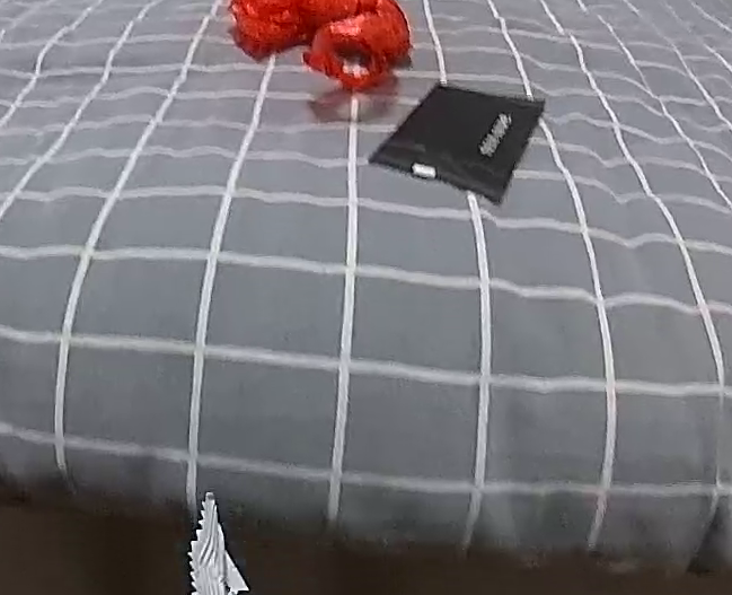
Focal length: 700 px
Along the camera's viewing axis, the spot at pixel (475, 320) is 0.25 m out.
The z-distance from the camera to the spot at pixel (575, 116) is 0.37 m.
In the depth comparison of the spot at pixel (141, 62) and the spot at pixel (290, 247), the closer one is the spot at pixel (290, 247).
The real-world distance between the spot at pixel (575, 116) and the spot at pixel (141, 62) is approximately 0.25 m.
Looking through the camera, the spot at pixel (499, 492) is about 0.23 m away.
